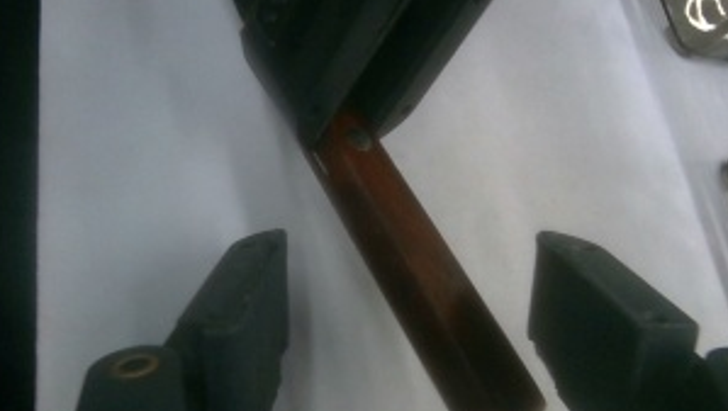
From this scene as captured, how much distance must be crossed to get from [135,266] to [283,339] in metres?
0.042

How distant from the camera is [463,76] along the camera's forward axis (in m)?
0.175

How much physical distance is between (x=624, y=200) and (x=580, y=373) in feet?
0.417

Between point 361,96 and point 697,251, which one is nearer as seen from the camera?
point 361,96

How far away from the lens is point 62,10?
12.4 centimetres

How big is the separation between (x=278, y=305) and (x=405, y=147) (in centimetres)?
7.9

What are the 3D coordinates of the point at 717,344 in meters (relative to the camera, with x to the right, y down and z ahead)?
(0.125, 0.049, 0.184)

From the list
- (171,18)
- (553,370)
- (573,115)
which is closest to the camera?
(553,370)

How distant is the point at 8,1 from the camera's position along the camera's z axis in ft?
0.394

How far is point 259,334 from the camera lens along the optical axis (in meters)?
0.073

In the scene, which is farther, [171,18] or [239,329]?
[171,18]

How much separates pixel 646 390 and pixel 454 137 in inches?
4.18

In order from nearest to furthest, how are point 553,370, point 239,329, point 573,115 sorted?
point 239,329 → point 553,370 → point 573,115

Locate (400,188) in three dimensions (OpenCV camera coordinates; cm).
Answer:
(0.7, -0.3, 10.2)

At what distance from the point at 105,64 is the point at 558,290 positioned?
110mm

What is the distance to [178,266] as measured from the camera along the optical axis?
11.5cm

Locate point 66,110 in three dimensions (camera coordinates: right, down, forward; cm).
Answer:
(-6.5, -2.1, 11.6)

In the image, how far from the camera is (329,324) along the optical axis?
0.409ft

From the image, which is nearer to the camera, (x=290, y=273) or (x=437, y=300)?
(x=437, y=300)

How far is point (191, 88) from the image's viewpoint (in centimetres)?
13.1

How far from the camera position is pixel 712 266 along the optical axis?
0.198 meters

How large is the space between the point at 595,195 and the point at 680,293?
0.047m

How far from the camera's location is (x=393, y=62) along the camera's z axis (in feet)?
0.351
